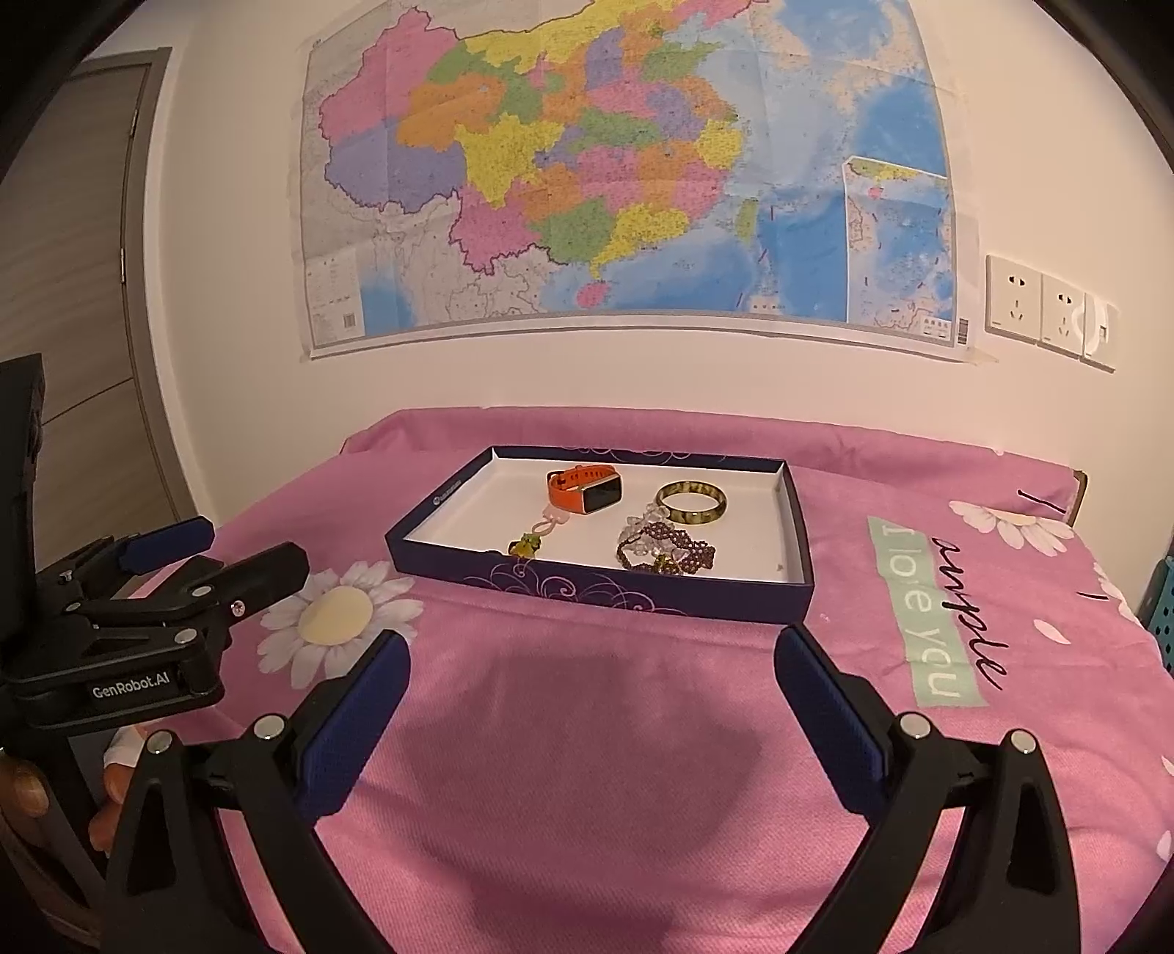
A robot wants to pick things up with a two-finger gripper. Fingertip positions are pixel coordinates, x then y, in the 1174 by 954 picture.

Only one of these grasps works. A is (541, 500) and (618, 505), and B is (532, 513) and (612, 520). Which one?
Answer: A

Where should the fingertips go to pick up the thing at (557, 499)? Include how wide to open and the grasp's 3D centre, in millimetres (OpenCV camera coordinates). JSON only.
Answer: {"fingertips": [[556, 515], [624, 487]], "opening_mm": 75, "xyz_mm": [3, -6, 395]}

